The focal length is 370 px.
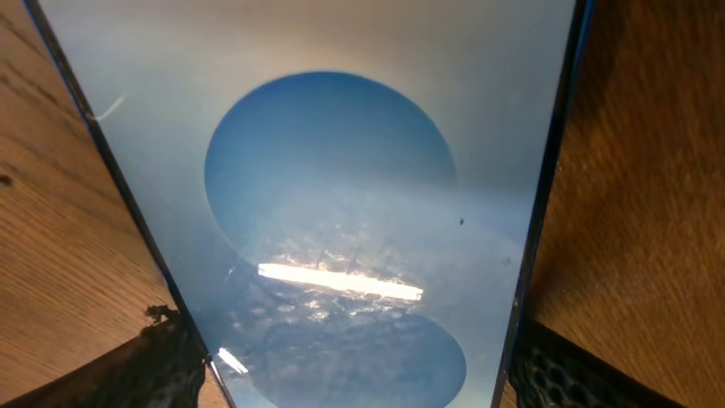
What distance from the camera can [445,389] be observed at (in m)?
0.094

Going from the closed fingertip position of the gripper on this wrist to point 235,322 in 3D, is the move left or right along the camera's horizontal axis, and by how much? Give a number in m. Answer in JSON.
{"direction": "left", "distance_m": 0.029}

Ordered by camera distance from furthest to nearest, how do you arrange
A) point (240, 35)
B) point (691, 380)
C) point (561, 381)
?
point (691, 380)
point (561, 381)
point (240, 35)

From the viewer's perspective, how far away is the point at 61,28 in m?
0.056

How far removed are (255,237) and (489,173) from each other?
4.5 cm

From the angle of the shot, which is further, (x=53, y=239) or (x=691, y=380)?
(x=691, y=380)

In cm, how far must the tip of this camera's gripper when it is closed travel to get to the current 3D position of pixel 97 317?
6.9

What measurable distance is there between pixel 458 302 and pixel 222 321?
5.3 centimetres

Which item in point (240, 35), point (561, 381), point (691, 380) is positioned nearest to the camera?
point (240, 35)

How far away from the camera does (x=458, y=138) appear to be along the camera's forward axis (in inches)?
2.37

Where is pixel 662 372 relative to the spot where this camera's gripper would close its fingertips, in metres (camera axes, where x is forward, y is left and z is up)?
(0.011, -0.088, -0.015)

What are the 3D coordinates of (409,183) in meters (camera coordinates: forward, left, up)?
(0.064, -0.008, 0.004)

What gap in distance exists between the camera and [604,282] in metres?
0.087

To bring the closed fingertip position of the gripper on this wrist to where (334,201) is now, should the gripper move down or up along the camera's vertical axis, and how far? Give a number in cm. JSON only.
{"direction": "up", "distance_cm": 3.4}

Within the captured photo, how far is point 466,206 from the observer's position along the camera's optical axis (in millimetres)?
66

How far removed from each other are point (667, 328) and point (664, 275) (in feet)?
0.068

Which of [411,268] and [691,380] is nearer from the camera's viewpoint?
[411,268]

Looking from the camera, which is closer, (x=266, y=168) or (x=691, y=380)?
(x=266, y=168)

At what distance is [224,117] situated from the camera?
0.060 metres

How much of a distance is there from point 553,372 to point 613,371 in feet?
0.045

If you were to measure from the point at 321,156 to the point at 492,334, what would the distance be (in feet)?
0.185

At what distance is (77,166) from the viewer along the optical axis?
7.2cm

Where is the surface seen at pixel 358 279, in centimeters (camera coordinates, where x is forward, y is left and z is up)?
(7.6, 0.1, -1.5)

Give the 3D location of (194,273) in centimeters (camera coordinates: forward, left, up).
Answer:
(7.8, 3.6, -1.5)

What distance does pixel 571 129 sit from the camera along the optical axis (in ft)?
0.219

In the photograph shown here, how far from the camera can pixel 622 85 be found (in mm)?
63
